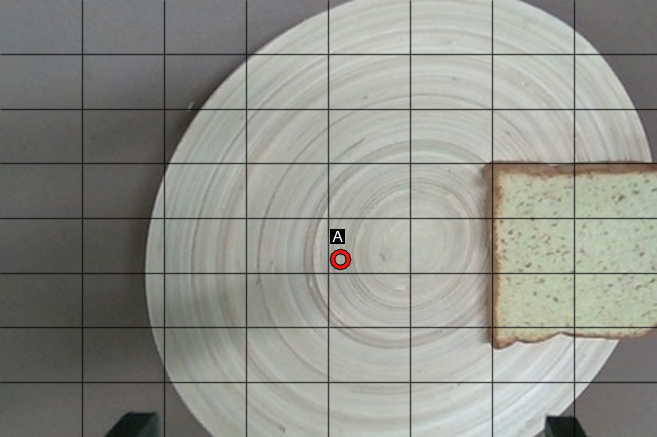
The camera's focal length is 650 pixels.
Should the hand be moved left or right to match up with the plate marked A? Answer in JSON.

{"answer": "left"}

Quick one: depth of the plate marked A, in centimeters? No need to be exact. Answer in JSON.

{"answer_cm": 37}

